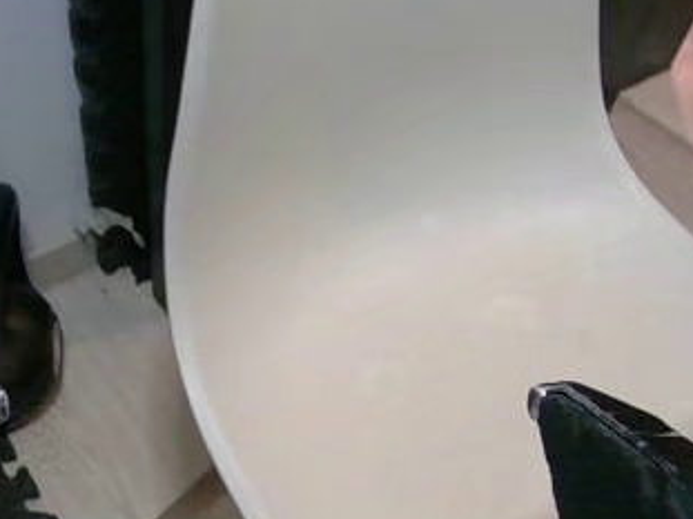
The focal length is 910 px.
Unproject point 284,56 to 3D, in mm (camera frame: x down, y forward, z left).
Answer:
(-109, 489, 34)

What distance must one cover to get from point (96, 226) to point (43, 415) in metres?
0.237

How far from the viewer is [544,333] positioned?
2.046 feet

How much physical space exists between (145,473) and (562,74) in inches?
22.52

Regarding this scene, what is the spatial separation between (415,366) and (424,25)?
210 millimetres

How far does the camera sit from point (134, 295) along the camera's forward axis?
3.509ft

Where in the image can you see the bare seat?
[431,317]

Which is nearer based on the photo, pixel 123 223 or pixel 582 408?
pixel 582 408

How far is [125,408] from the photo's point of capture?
97.1cm

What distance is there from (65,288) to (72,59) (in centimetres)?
29.9

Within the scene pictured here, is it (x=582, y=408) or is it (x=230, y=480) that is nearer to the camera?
(x=582, y=408)

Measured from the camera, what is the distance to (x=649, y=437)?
0.094m

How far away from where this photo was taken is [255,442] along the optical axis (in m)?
0.525

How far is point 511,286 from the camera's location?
25.36 inches

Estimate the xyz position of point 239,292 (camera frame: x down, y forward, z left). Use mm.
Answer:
(19, 541, 64)

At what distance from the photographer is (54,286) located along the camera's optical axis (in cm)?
105.4

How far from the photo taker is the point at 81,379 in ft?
3.223

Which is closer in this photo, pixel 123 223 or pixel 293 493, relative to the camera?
pixel 293 493
